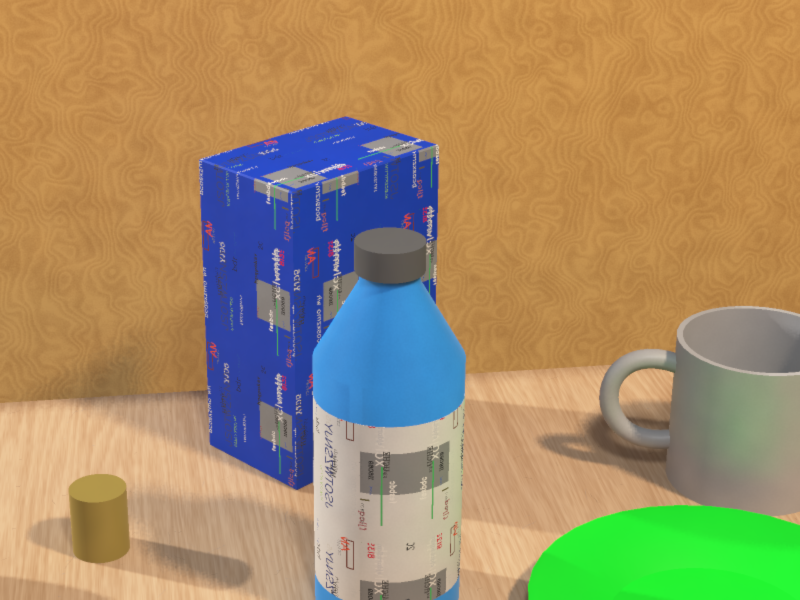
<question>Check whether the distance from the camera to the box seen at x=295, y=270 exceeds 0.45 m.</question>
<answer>Yes.</answer>
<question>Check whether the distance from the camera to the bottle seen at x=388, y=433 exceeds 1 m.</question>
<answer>No.</answer>
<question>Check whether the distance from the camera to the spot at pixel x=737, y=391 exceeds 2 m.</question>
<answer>No.</answer>
